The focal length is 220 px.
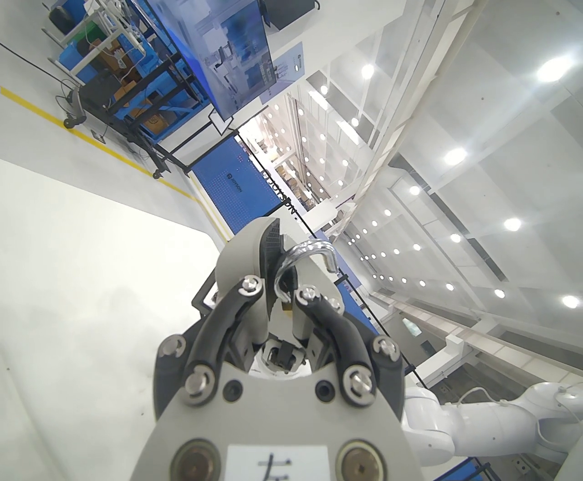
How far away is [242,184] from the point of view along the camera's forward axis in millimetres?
3489

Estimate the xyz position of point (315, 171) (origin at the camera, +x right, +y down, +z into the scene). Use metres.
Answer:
(1.149, -2.442, 7.689)

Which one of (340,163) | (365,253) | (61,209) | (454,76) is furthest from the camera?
(365,253)

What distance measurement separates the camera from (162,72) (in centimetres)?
184.7

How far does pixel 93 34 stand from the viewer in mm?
2149

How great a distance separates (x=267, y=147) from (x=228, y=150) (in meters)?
4.079

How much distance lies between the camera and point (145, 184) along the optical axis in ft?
7.008

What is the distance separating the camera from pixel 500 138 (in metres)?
3.828

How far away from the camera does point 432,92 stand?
4482 millimetres

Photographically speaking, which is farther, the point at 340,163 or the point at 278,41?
the point at 340,163

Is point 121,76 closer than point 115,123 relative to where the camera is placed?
No

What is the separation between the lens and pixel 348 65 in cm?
510.1

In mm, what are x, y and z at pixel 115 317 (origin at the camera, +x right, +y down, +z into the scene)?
(-218, 99, 274)

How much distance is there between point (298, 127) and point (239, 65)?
5447 millimetres

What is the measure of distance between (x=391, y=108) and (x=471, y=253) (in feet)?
13.576

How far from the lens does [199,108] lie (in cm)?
273.0

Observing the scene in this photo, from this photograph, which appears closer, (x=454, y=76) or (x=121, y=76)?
(x=121, y=76)

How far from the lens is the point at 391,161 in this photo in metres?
6.202

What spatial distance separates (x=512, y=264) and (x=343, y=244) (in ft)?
15.023

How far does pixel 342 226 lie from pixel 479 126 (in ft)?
14.616

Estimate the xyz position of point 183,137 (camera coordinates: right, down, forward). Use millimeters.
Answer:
(-1435, -1494, 3094)

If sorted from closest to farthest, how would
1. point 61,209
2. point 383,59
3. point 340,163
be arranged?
point 61,209 < point 383,59 < point 340,163

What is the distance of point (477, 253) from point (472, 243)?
0.905ft
